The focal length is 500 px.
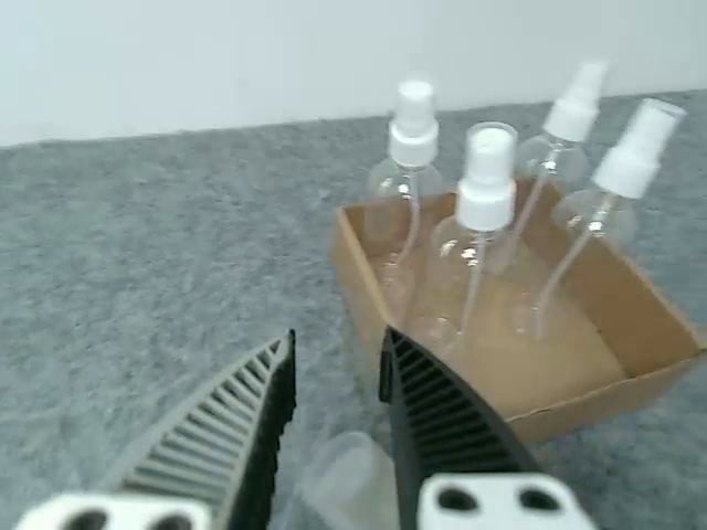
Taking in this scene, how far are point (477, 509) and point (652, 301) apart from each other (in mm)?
301

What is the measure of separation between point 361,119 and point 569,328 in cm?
30.9

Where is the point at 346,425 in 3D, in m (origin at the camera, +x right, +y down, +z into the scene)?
(-0.004, 0.098, 0.311)

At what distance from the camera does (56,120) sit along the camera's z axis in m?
0.492

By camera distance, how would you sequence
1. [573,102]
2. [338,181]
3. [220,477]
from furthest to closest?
1. [338,181]
2. [573,102]
3. [220,477]

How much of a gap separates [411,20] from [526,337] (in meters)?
0.331

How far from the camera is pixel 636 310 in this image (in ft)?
1.084

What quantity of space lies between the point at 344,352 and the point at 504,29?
1.269 feet

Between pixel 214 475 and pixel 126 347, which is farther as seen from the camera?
pixel 126 347

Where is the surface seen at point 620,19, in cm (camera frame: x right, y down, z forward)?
(27.9, -26.0, 52.0)

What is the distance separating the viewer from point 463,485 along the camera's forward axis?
0.075 meters

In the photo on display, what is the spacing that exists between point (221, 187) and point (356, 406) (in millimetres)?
248

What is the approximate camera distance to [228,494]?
0.258 feet

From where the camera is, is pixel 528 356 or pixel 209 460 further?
pixel 528 356

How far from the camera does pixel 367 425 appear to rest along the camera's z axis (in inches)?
12.23

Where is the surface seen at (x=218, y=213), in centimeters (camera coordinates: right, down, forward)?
(-11.7, -4.7, 43.4)

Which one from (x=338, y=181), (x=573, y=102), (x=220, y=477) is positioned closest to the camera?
(x=220, y=477)

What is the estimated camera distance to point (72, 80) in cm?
46.7

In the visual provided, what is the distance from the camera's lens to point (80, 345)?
34.2 cm

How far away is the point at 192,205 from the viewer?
43.9cm

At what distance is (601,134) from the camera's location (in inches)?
21.16

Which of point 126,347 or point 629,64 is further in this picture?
point 629,64

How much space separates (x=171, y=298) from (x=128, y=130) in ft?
0.792
